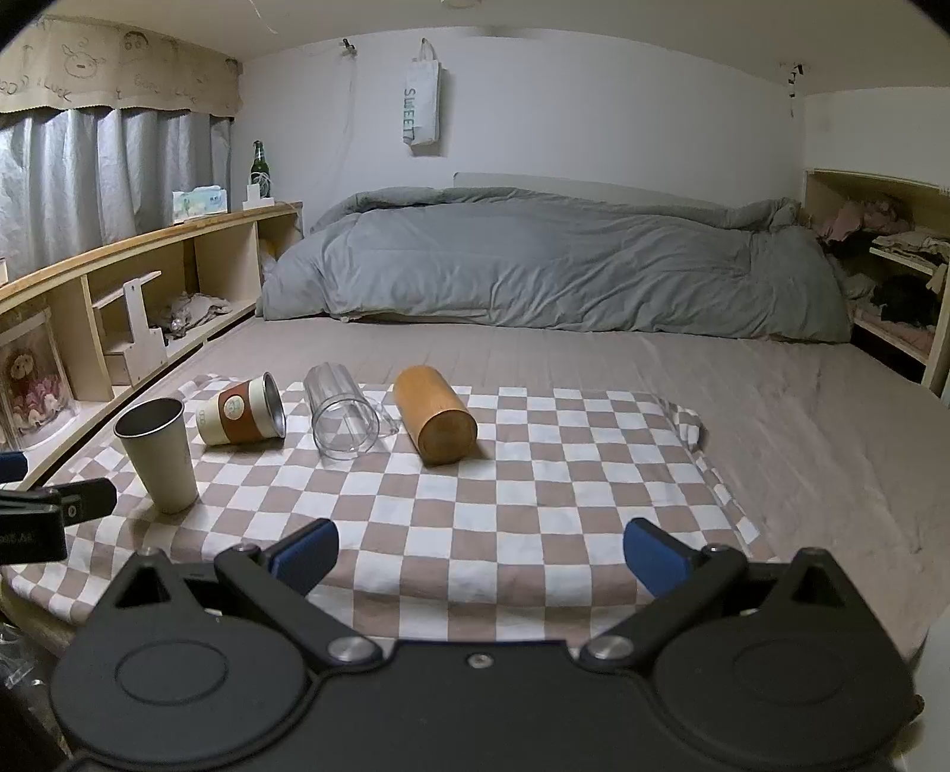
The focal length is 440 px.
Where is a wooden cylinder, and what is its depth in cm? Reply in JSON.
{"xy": [443, 430], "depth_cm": 46.3}
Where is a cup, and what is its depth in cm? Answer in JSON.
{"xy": [153, 435], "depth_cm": 32.7}
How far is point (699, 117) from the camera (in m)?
1.206
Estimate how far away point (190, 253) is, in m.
1.117
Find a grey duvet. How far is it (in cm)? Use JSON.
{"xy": [486, 256], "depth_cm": 116.3}
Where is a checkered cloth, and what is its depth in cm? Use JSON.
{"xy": [503, 543], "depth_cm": 37.8}
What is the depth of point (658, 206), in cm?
131.9
